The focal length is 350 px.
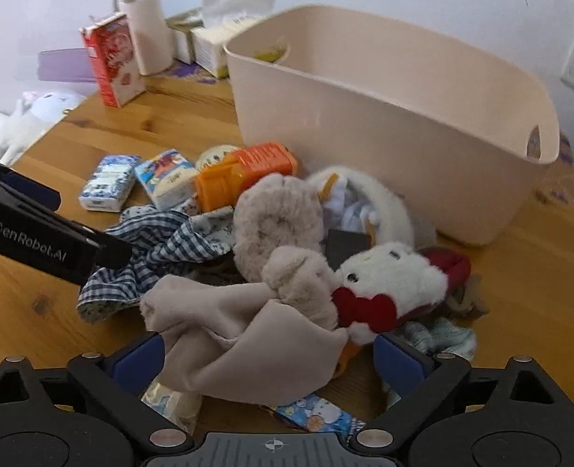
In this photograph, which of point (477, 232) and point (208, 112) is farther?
point (208, 112)

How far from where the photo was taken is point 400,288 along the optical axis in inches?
7.69

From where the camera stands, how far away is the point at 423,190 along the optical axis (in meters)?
0.24

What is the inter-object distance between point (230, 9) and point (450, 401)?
52.1 cm

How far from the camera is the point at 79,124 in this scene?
0.42m

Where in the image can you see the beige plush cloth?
[256,348]

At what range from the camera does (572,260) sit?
11.09 inches

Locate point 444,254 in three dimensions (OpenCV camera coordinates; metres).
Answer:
(0.111, 0.014, 0.231)

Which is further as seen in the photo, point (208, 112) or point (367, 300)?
point (208, 112)

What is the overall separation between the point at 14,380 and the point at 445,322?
24.5 centimetres

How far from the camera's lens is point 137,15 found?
410 millimetres

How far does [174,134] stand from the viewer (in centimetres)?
39.1

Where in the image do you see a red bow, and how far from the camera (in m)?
[374, 312], 0.190 m

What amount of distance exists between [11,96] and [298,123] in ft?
3.98

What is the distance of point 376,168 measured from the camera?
0.26 meters

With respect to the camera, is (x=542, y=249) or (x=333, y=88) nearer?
(x=333, y=88)

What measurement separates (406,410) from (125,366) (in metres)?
0.08

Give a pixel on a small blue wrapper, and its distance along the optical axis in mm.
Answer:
[313, 414], 200 mm

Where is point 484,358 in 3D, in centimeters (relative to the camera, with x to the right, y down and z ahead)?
(15.4, 9.4, 22.8)

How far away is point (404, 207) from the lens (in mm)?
263
